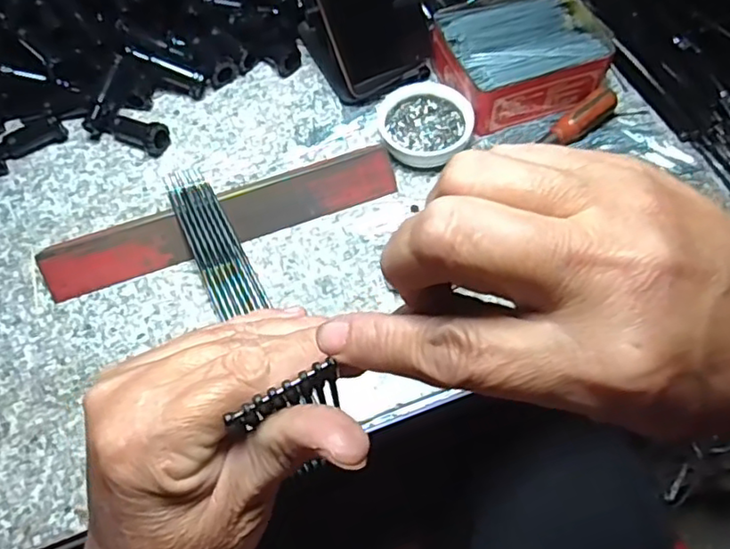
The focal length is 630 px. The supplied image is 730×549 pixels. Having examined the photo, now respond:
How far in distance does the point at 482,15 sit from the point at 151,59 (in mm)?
278

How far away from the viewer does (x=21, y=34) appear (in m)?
0.511

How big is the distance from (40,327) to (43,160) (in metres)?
0.155

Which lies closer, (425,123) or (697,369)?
(697,369)

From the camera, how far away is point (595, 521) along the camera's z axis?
470 mm

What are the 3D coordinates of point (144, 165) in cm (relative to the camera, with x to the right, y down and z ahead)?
(-17.9, -8.8, 50.8)

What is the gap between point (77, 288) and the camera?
448mm

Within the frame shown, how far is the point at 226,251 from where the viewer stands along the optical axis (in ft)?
1.439

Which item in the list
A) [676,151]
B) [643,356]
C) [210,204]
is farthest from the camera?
[676,151]

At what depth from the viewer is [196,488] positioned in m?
0.183

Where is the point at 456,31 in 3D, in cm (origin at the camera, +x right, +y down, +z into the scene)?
(7.5, -20.0, 51.6)

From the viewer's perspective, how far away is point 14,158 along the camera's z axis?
1.691ft

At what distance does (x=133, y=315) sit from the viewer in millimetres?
440

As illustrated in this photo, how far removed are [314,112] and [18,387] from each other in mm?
305

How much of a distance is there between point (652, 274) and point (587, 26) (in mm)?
449

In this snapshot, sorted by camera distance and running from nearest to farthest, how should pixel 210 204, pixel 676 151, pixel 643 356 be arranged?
1. pixel 643 356
2. pixel 210 204
3. pixel 676 151

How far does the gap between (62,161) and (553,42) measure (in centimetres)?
41.3

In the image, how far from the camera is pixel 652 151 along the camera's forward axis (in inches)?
19.56

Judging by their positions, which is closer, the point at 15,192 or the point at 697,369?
the point at 697,369

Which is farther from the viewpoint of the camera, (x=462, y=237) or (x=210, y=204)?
(x=210, y=204)

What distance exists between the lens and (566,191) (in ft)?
0.496

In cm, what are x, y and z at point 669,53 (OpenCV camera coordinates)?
(25.6, -18.6, 52.8)

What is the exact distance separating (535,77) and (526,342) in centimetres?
38.2
